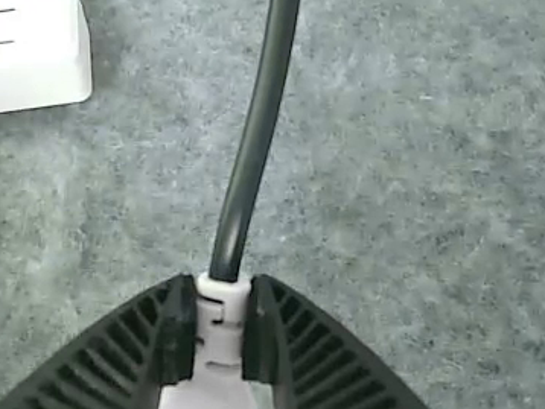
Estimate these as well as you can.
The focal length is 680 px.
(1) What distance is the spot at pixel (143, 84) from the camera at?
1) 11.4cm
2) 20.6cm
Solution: 2
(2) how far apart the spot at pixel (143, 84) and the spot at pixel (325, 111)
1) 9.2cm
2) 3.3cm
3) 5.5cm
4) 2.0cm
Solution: 3
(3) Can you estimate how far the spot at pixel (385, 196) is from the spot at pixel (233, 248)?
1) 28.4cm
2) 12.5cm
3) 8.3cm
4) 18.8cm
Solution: 3
